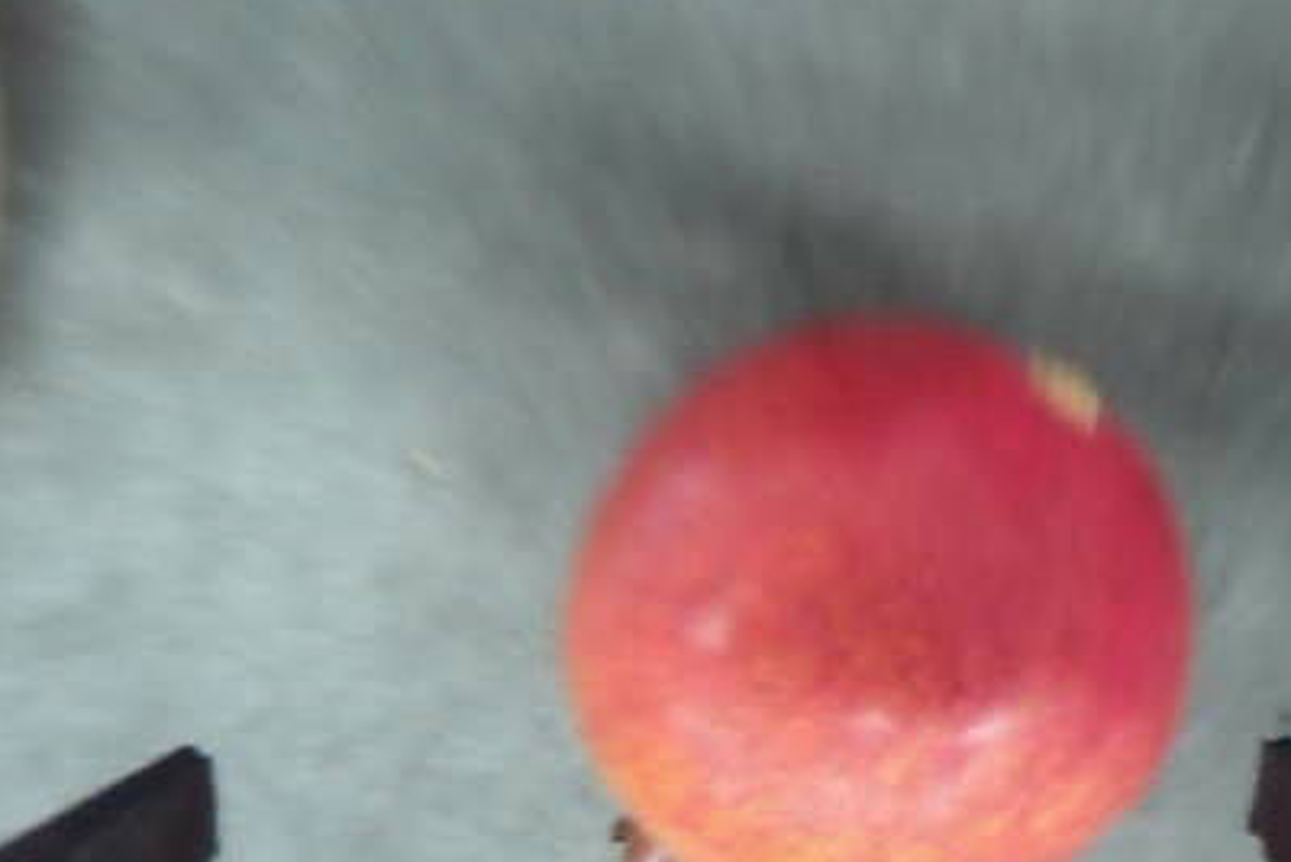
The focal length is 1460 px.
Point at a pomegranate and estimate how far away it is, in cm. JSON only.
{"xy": [882, 631], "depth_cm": 15.8}
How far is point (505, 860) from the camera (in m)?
0.242
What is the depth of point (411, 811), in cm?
24.4
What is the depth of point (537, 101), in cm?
23.7
